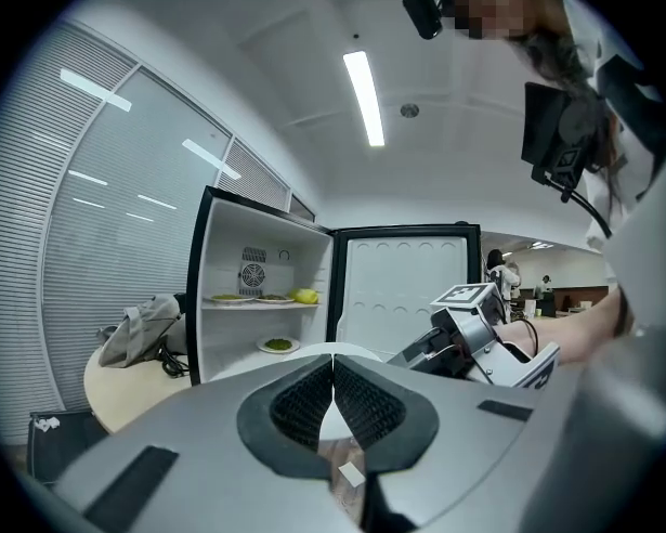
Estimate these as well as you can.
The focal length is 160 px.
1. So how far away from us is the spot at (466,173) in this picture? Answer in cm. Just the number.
227
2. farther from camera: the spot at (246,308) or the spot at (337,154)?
spot at (337,154)
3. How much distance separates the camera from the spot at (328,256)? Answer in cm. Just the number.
55
